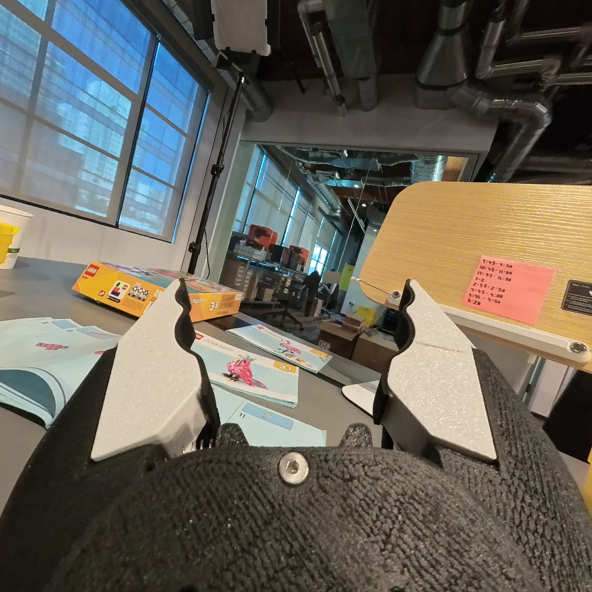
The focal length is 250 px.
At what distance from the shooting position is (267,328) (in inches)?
23.57

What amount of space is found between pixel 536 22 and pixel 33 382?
3.58 metres

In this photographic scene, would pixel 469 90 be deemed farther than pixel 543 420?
No

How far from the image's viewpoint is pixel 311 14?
83.50 inches

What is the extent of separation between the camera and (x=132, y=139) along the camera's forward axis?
106.72 inches

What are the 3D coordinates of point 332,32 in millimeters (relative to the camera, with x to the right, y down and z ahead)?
(289, -2083, 1964)

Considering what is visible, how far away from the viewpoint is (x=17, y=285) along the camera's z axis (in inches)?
15.82

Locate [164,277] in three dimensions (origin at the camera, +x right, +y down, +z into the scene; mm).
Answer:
(-269, -38, 508)

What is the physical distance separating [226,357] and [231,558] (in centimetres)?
34.7

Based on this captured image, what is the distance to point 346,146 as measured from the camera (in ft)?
9.37

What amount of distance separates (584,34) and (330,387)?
3.13 metres

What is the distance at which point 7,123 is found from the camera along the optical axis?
1940 millimetres

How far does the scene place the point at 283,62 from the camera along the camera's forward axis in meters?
2.97

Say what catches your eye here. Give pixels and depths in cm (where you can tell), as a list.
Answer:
- white cup (18,224)
- pink note (509,288): 32.1 cm
- dark table (41,288): 42.0 cm
- yellow set box (154,293)

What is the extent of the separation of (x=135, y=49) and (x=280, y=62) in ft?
5.08

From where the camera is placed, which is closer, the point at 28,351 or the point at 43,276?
the point at 28,351

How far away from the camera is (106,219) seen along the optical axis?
269.3cm

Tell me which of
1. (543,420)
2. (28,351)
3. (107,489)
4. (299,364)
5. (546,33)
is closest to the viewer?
(107,489)
